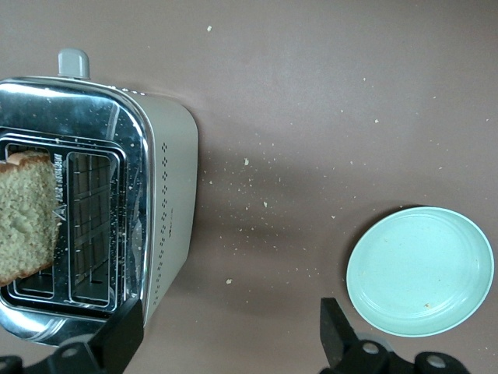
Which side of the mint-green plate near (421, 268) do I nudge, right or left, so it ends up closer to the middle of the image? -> right
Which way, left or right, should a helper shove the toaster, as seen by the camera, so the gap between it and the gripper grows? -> left
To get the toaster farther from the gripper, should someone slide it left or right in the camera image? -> left
